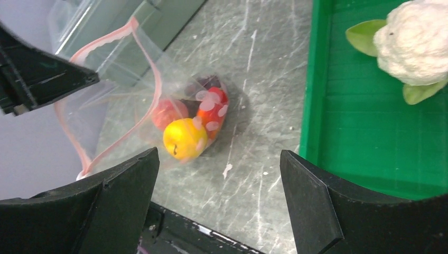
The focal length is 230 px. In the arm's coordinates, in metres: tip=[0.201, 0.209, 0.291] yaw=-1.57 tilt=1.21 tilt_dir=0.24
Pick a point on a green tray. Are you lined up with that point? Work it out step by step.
Green tray: at (370, 132)
Going straight down, the gripper lands at: (317, 175)
Error right in the picture ≈ 0.084 m
Error up in the picture ≈ 0.061 m
Picture right, in the arm's axes = (cos(yaw), sin(yaw)) = (cos(-1.57), sin(-1.57)) = (0.001, -1.000)
Picture up, in the arm's axes = (-sin(yaw), cos(yaw)) = (1.000, 0.001)
Move = error right * picture right + error up * picture up = 0.084 * (0.001, -1.000) + 0.061 * (1.000, 0.001) = (0.061, -0.084) m
Goal = tip + move = (0.201, 0.209) + (0.061, -0.084) = (0.262, 0.125) m
Length of the move = sqrt(0.061^2 + (-0.084)^2) = 0.104 m
Lined up (within 0.02 m)? 0.104 >= 0.02, so no
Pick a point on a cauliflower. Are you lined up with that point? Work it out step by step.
Cauliflower: at (417, 42)
Going straight down, the gripper lands at: (317, 175)
Error right in the picture ≈ 0.149 m
Error up in the picture ≈ 0.147 m
Picture right, in the arm's axes = (cos(yaw), sin(yaw)) = (cos(-1.57), sin(-1.57)) = (0.001, -1.000)
Picture up, in the arm's axes = (-sin(yaw), cos(yaw)) = (1.000, 0.001)
Move = error right * picture right + error up * picture up = 0.149 * (0.001, -1.000) + 0.147 * (1.000, 0.001) = (0.147, -0.149) m
Goal = tip + move = (0.201, 0.209) + (0.147, -0.149) = (0.348, 0.060) m
Length of the move = sqrt(0.147^2 + (-0.149)^2) = 0.209 m
Lined up (within 0.02 m)? 0.209 >= 0.02, so no
